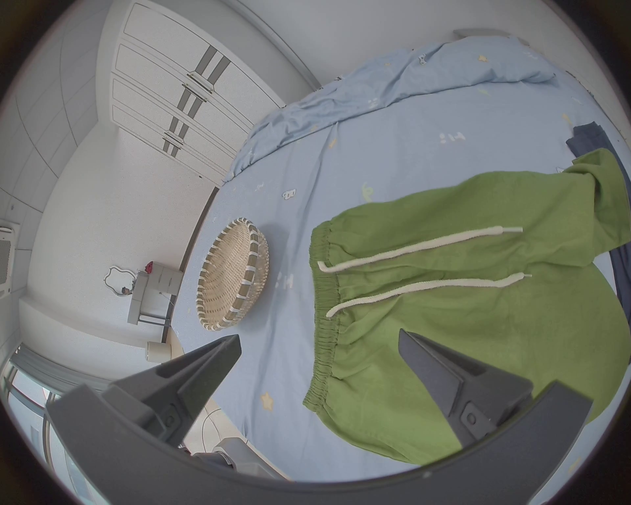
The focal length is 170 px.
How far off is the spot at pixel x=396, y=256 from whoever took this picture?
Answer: About 0.167 metres.
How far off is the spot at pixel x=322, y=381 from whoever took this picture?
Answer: About 0.202 metres.
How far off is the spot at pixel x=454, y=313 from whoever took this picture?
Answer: About 0.138 metres.
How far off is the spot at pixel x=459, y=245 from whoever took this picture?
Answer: About 0.128 metres.
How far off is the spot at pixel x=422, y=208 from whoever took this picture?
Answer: About 0.157 metres.
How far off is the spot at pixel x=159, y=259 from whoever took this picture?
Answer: About 2.120 metres.
